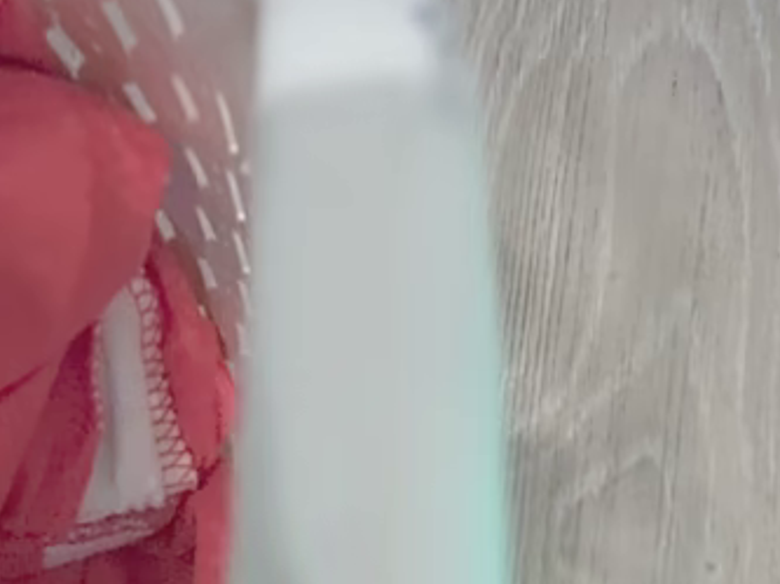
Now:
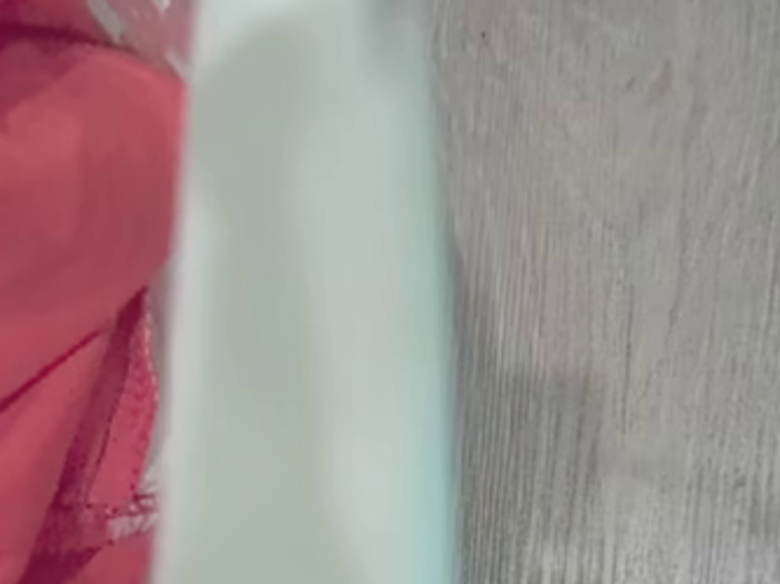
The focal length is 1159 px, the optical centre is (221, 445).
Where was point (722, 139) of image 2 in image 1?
out of view
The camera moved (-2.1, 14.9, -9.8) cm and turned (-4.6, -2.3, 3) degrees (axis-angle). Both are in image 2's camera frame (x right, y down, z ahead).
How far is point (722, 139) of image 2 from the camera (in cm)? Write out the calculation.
Same point in image 1: out of view, so can't triangulate
Depth ≈ 36.8 cm
